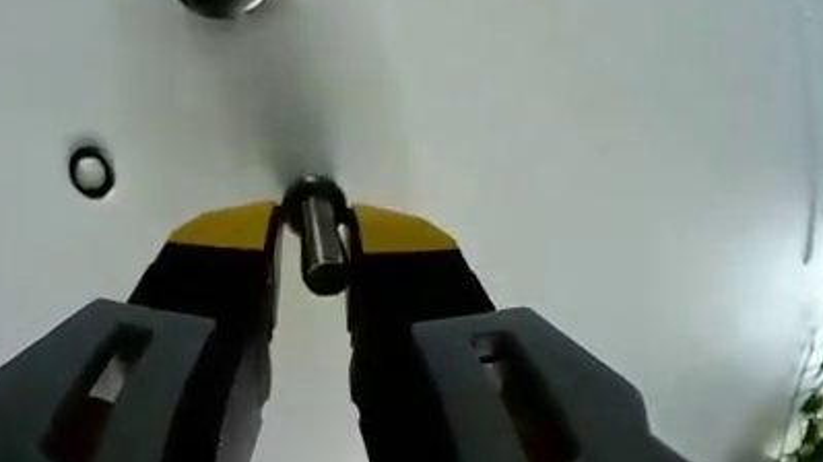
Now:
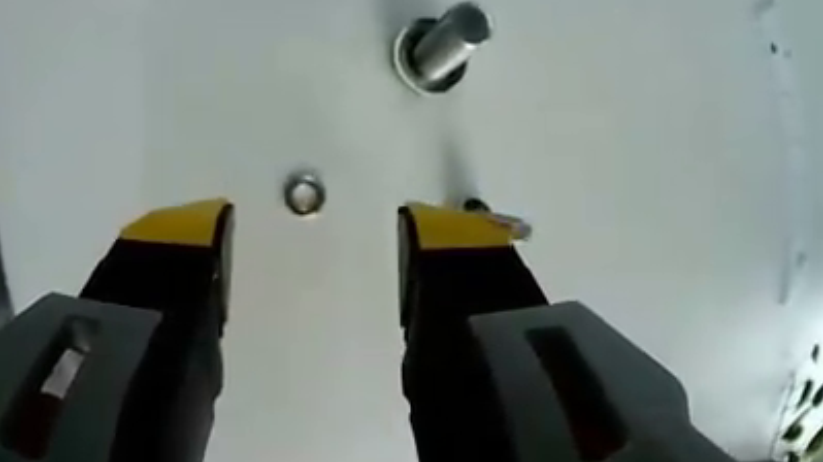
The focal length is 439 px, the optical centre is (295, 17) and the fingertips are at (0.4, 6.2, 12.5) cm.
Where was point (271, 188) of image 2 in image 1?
[55, 162]
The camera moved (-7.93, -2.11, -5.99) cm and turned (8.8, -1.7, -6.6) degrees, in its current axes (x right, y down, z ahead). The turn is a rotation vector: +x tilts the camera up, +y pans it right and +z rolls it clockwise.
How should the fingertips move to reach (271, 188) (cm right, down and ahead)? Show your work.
Match in image 1: (55, 162)
Lens distortion: too large to triangulate
Depth ≈ 18.9 cm
Right of the camera ≈ -1.1 cm
Down from the camera ≈ 7.8 cm
Offset = (right, down, depth) - fingertips = (-1.1, 7.8, 18.9) - (0.4, 6.2, 12.5) = (-1.5, 1.6, 6.4) cm
Between the fingers? no
